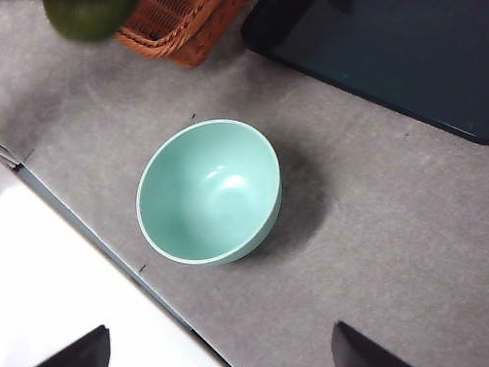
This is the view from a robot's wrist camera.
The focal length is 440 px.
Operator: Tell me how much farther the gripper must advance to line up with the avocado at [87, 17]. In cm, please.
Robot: 14.8 cm
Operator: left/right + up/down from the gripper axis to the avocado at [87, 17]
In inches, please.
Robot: left by 2.7 in and up by 3.7 in
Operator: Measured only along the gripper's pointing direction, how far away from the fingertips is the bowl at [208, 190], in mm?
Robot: 274 mm
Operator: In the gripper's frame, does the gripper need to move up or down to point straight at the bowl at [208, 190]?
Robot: down
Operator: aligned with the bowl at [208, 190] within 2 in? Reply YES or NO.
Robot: YES
